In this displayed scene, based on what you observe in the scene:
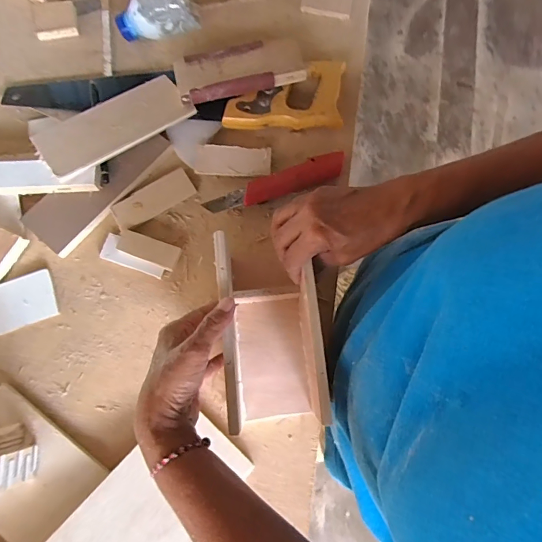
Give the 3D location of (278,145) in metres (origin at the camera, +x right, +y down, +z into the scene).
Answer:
(0.009, -0.152, 0.469)

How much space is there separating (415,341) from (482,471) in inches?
3.56

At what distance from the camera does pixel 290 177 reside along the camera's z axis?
439 mm

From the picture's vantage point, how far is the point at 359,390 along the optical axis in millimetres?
294

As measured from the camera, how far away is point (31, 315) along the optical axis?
0.41 metres

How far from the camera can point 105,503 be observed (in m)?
0.36

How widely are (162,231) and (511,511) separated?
387 mm

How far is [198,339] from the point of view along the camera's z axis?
0.989 feet

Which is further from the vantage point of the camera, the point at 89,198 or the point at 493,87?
the point at 493,87

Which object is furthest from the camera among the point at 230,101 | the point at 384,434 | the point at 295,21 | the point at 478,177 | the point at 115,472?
the point at 295,21

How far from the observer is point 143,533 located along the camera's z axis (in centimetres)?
35.2

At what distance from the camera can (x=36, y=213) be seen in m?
0.42

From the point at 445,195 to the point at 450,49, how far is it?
1.44 m

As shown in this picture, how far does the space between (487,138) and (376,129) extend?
382mm

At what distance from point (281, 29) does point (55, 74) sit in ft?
0.98

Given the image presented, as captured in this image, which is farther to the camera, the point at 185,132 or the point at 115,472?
the point at 185,132

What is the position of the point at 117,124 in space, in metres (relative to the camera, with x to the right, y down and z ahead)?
(-0.175, -0.167, 0.444)

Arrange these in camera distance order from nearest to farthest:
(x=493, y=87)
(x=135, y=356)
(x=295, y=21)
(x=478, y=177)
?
1. (x=478, y=177)
2. (x=135, y=356)
3. (x=295, y=21)
4. (x=493, y=87)

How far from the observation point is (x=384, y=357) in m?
0.27

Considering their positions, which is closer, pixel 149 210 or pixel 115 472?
pixel 115 472

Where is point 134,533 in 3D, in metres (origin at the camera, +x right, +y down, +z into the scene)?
(-0.123, 0.238, 0.352)

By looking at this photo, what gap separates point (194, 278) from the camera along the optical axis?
1.417ft

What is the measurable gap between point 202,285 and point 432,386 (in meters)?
0.28
